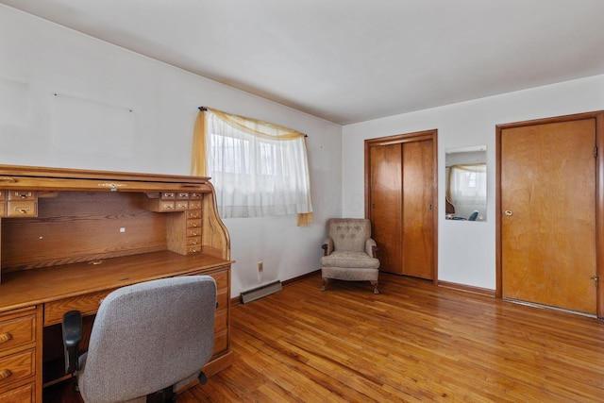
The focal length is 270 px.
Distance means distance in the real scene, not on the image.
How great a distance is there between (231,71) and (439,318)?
3158mm

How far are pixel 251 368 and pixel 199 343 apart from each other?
2.89 feet

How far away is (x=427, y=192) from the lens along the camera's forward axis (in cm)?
390

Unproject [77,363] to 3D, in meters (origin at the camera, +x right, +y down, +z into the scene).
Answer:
(-0.97, 0.70, 1.19)

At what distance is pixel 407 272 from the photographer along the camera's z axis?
13.5 feet

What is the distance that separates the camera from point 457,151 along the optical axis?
354cm

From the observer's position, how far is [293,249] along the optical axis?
3822mm

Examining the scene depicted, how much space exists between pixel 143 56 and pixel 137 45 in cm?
16

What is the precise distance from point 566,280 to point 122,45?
4784 millimetres

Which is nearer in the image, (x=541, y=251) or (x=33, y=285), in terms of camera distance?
(x=33, y=285)

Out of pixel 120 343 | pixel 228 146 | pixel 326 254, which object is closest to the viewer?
pixel 120 343

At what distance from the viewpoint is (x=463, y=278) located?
3527 mm

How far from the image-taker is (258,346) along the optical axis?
7.36 feet

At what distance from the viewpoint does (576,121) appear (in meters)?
2.87

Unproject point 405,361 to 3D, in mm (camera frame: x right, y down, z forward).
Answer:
(770, 1188, 2043)

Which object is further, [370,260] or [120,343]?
[370,260]

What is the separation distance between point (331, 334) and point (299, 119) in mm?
2774

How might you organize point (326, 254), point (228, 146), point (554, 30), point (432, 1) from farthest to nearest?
1. point (326, 254)
2. point (228, 146)
3. point (554, 30)
4. point (432, 1)

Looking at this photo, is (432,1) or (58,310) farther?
(432,1)

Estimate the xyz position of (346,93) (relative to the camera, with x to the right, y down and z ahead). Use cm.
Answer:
(52, -125, 319)

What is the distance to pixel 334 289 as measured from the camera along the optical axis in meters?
3.59

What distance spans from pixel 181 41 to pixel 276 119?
1536 millimetres

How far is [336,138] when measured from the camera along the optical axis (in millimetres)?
4582
